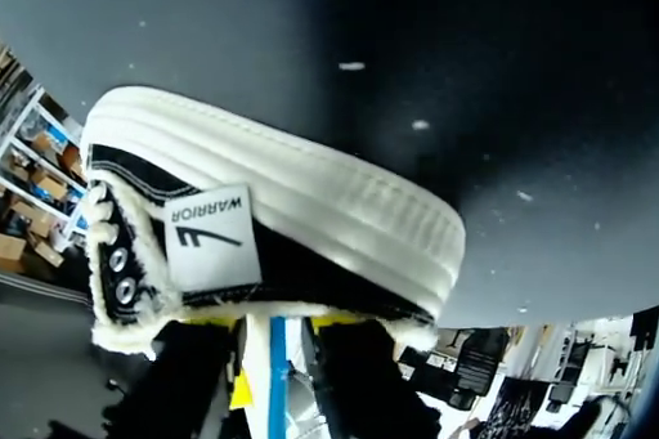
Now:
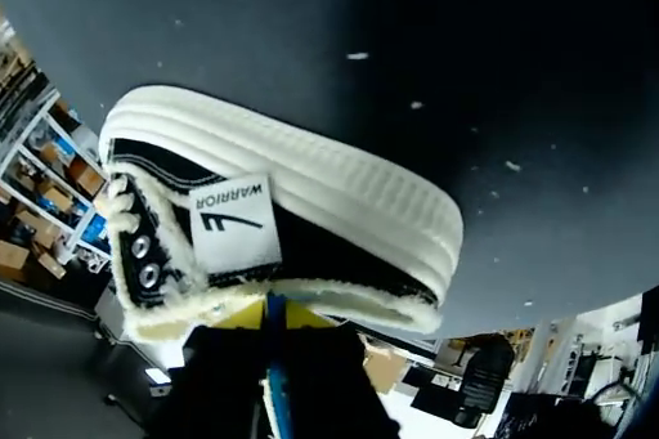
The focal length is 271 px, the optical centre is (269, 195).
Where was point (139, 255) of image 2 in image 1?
[116, 269]
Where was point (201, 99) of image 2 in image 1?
[177, 99]
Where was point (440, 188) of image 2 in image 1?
[442, 199]
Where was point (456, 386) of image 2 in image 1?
[451, 367]
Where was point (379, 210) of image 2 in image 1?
[370, 227]
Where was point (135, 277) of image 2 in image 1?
[112, 292]
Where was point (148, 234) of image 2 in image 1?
[126, 247]
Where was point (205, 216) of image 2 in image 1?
[180, 231]
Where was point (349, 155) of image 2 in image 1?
[338, 164]
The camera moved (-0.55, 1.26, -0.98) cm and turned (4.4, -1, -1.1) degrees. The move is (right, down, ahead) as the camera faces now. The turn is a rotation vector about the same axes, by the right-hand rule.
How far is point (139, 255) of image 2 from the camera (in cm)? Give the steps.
Match in image 1: (116, 269)
Lens distortion: too large to triangulate
Estimated depth ≈ 11.6 cm
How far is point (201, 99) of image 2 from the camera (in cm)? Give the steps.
Match in image 1: (177, 99)
Lens distortion: too large to triangulate
Estimated depth ≈ 13.2 cm
